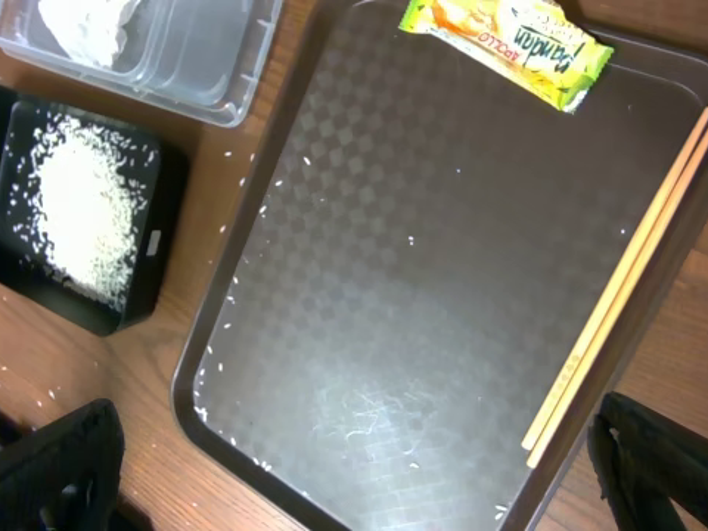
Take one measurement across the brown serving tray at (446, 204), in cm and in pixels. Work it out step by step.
True size ≈ 30.6 cm
Opposite edges: (246, 191), (636, 342)
Size in pixels = sqrt((636 - 246)^2 + (342 - 191)^2) = 418 px
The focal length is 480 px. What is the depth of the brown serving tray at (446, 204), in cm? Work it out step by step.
Depth = focal length * true size / size in pixels = 480 * 30.6 / 418 = 35.1 cm
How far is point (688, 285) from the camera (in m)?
0.292
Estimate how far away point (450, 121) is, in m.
0.342
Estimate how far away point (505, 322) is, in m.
0.330
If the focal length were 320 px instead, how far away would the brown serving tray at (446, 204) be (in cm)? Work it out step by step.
Depth = focal length * true size / size in pixels = 320 * 30.6 / 418 = 23.4 cm
